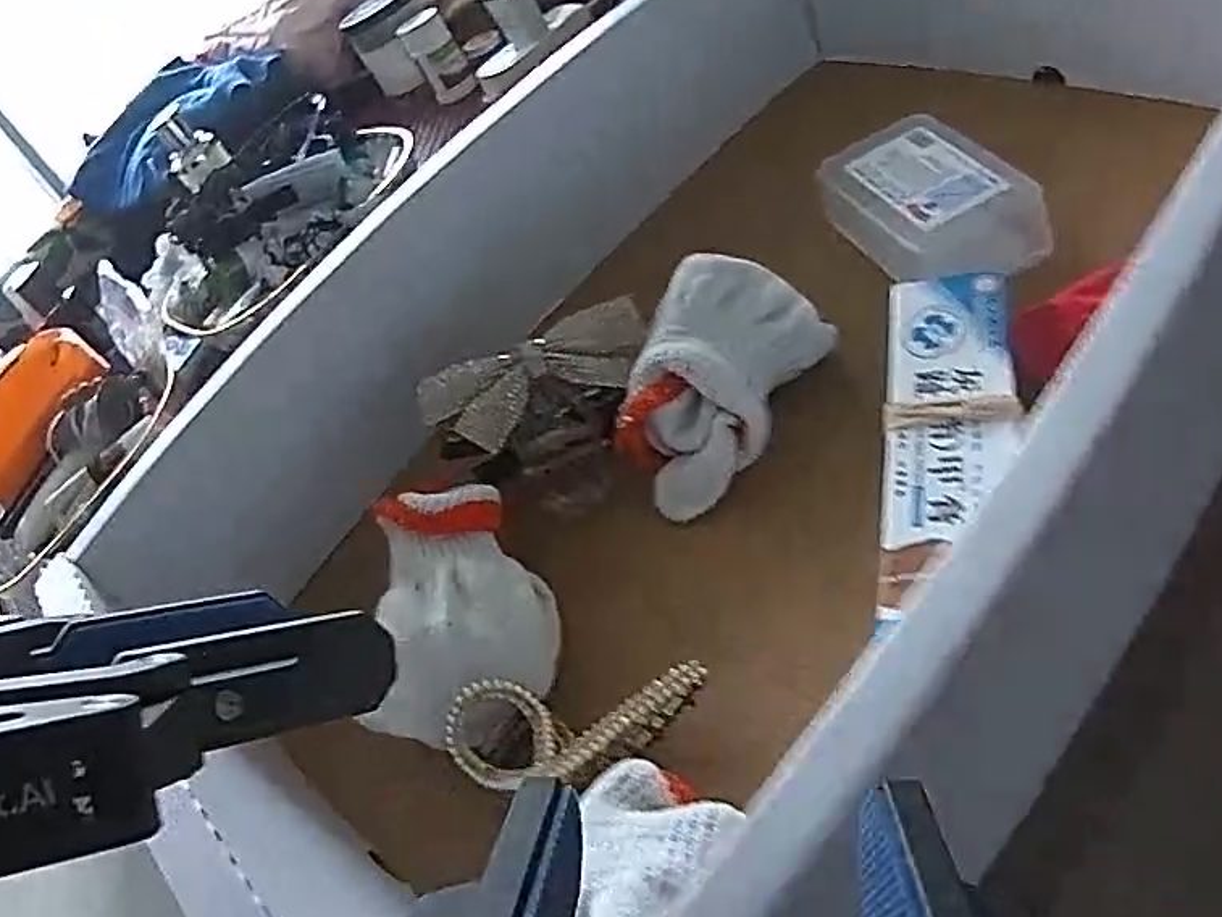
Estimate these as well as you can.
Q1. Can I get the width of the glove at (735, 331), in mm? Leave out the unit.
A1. 53

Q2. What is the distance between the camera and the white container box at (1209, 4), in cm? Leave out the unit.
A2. 33.4

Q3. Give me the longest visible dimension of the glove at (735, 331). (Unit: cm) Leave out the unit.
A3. 8.3

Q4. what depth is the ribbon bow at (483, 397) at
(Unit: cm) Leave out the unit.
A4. 35.6

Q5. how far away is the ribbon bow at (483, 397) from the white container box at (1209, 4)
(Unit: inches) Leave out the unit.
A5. 13.5

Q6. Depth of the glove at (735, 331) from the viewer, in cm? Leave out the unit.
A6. 34.7

